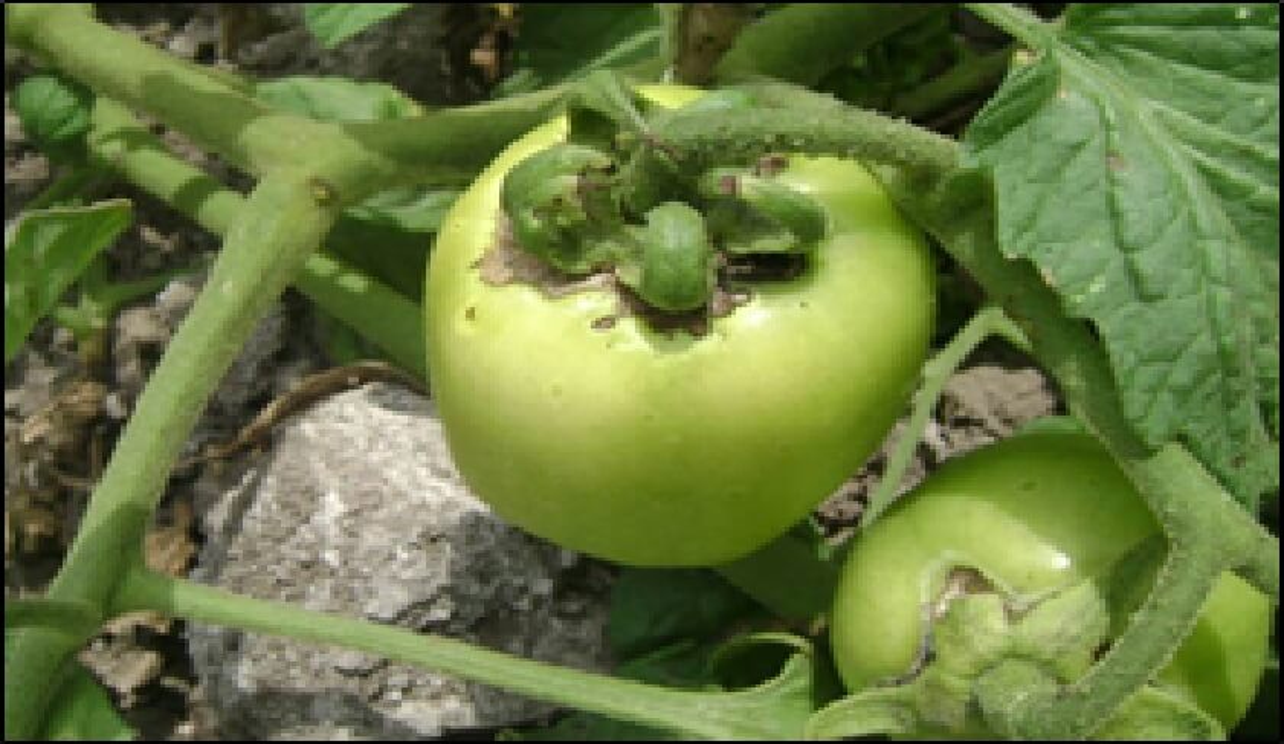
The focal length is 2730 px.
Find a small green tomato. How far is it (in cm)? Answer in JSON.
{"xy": [1029, 558], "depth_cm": 33.4}
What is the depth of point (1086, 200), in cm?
32.9
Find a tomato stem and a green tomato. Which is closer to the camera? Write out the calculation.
Tomato stem: at (930, 397), depth ≈ 38.2 cm
Green tomato: at (678, 393), depth ≈ 31.2 cm
Compare the depths: 31.2 < 38.2
Closer to the camera: green tomato
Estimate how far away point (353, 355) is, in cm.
42.5
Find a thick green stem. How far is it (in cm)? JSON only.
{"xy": [223, 214], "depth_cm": 40.3}
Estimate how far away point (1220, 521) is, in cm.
32.1
